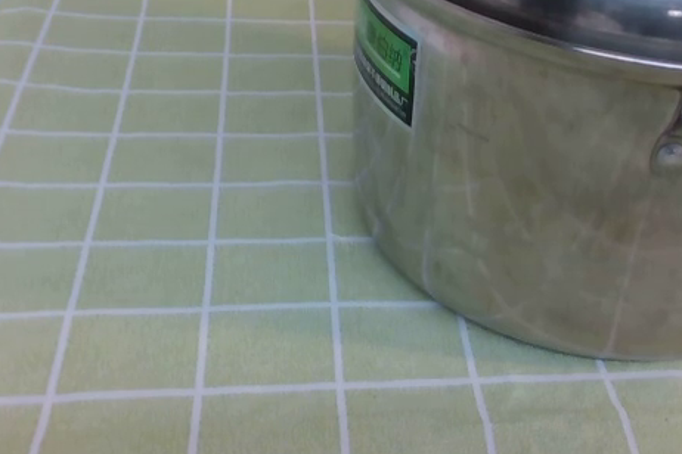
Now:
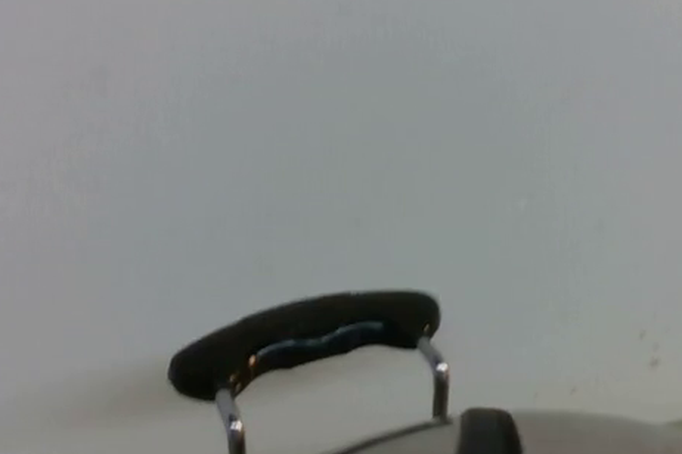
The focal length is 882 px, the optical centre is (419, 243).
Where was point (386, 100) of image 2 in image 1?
out of view
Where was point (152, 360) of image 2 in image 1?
out of view
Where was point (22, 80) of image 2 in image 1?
out of view
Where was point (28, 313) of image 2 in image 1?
out of view
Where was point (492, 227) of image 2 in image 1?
out of view
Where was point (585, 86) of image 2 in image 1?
out of view
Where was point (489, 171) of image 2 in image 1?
out of view
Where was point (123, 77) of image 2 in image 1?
out of view
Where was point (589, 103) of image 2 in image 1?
out of view
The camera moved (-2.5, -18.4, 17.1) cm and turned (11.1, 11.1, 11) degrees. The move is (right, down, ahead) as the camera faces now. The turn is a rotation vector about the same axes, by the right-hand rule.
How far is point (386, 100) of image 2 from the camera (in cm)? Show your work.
Match in image 1: out of view, so can't triangulate
Depth by eye ≈ 34.6 cm
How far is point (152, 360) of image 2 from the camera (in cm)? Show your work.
Match in image 1: out of view, so can't triangulate
Depth by eye ≈ 37.1 cm
